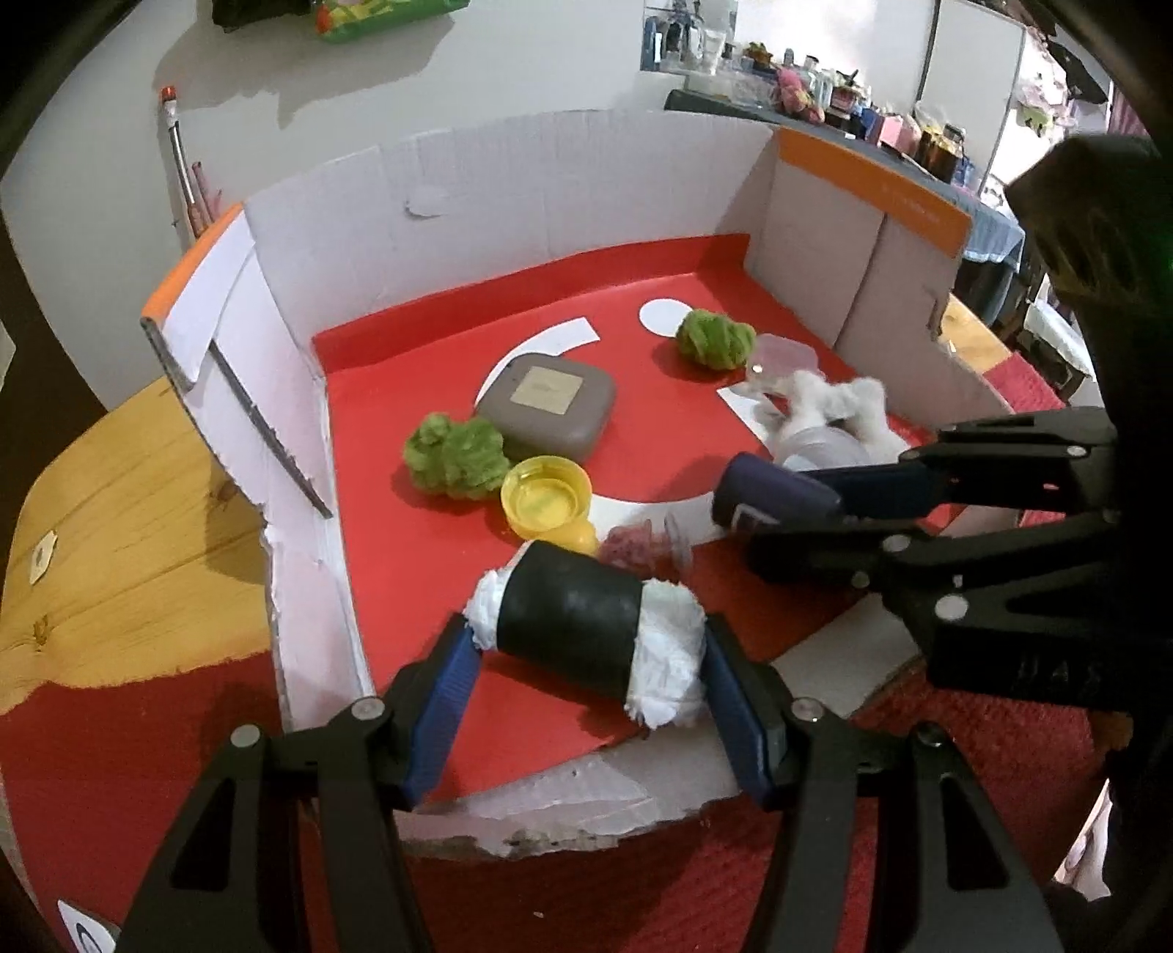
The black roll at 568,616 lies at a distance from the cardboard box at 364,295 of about 17.3 cm.
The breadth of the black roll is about 3.3 cm.
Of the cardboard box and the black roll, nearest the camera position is the black roll.
